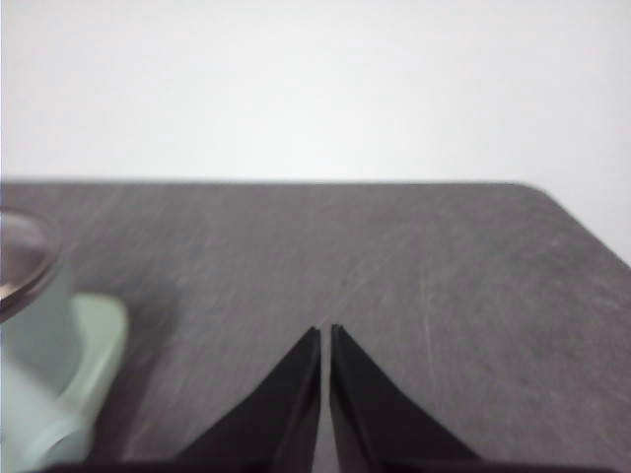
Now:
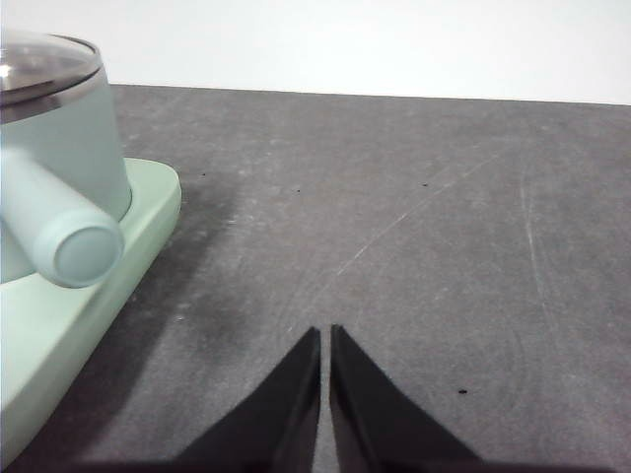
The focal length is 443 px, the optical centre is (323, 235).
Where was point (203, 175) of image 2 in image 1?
[143, 290]
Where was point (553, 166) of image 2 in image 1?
[448, 254]
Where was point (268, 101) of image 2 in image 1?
[201, 194]
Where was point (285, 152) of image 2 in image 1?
[219, 254]
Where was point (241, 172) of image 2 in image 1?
[179, 283]
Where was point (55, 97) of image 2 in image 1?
[23, 297]
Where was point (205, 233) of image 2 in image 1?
[150, 354]
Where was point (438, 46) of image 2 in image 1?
[350, 142]
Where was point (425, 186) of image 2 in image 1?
[344, 284]
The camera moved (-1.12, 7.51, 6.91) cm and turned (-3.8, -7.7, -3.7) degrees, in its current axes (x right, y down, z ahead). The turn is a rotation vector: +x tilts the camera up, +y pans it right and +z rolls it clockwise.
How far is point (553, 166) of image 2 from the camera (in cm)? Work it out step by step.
Match in image 1: (448, 254)
Lens distortion: small
Corrected for the turn = (448, 254) rotated by (3.8, 7.7, 3.7) degrees = (514, 235)
Shift in y = 235 - 166 = 69 px
Pixels from centre = 235 - 235 = 0 px
Depth = (focal length * move down - pixels from centre * move ahead) / shift = (443 * 7.51 - 0 * 6.91) / 69 = (3326.93 - 0) / 69 = 3326.93 / 69 = 48.2 cm
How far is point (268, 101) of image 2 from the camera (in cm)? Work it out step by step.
Match in image 1: (201, 194)
Lens distortion: small
Corrected for the turn = (201, 194) rotated by (3.8, 7.7, 3.7) degrees = (266, 160)
Shift in y = 160 - 101 = 59 px
Pixels from centre = 160 - 235 = -75 px
Depth = (focal length * move down - pixels from centre * move ahead) / shift = (443 * 7.51 - (-75) * 6.91) / 59 = (3326.93 - (-518.25)) / 59 = 3845.18 / 59 = 65.2 cm
